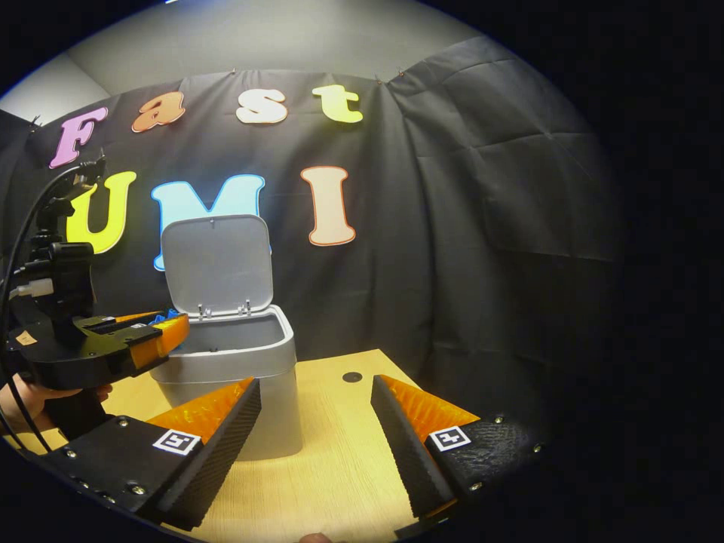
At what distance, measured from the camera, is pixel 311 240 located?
2.420 ft

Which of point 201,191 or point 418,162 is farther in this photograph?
point 418,162

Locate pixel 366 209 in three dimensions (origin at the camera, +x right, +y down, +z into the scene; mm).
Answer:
(20, -245, 818)

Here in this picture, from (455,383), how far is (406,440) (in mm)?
913

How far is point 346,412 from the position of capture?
472mm

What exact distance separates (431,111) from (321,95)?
0.461m

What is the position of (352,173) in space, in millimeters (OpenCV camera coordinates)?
(-21, -393, 793)

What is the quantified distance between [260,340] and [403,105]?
121.6 cm

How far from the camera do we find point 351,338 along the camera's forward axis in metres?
0.810

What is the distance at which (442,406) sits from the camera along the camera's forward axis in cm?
10.1

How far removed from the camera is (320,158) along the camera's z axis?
74.1 centimetres

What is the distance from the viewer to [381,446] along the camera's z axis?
0.354 meters

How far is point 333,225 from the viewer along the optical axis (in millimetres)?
761

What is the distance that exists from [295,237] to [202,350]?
0.469 meters

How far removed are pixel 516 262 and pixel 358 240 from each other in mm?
542

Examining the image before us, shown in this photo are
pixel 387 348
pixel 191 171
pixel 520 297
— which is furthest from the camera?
pixel 387 348

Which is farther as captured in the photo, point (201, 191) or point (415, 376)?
point (415, 376)

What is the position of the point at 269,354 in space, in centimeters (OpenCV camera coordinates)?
(-10.1, 10.8, 24.3)

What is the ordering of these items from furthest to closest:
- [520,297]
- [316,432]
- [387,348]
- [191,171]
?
1. [387,348]
2. [520,297]
3. [191,171]
4. [316,432]

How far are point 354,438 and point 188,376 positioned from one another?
36.5 centimetres

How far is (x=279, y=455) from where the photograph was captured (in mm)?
292

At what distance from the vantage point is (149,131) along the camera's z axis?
1.454ft

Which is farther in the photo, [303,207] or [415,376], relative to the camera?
[415,376]
